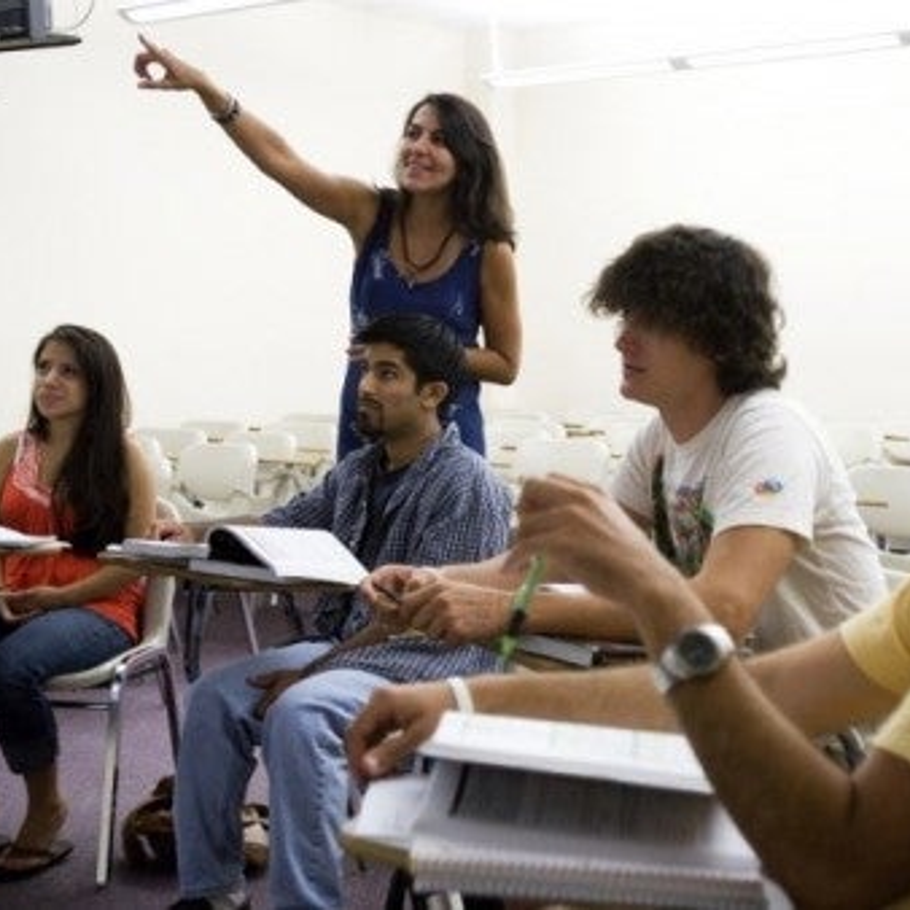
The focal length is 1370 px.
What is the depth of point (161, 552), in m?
2.020
